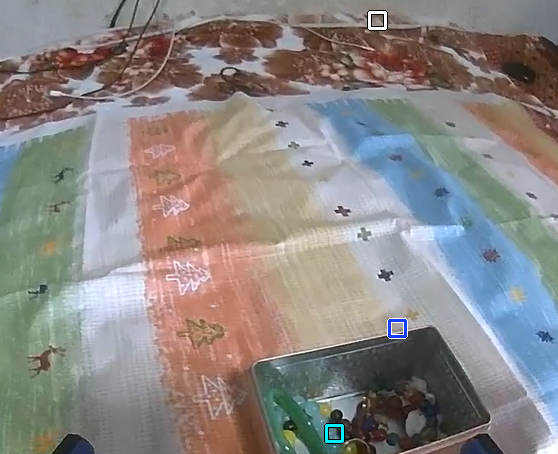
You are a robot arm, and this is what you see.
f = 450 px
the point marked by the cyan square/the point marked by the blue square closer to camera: point marked by the cyan square
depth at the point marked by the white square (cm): 109.5
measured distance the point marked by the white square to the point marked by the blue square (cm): 97.0
